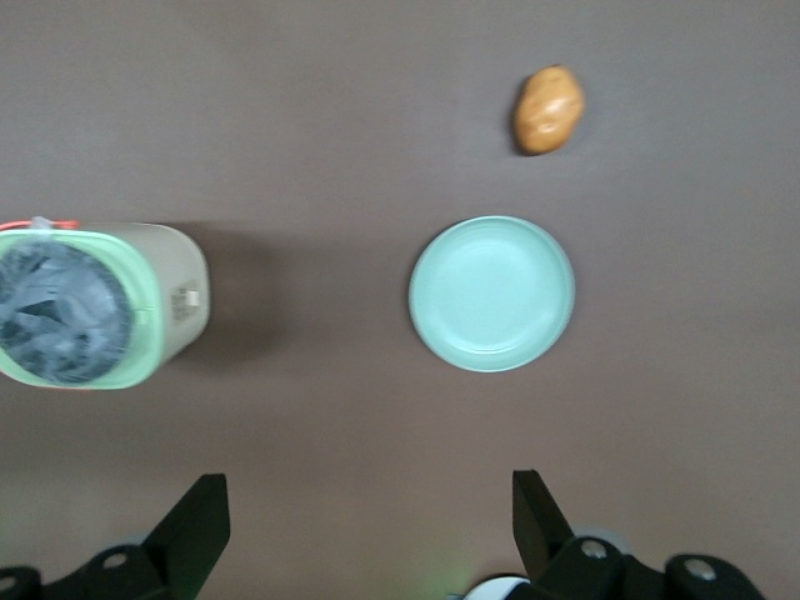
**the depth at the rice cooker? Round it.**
about 44 centimeters

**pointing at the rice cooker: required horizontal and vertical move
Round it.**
28 centimeters to the left, 1 centimeter up

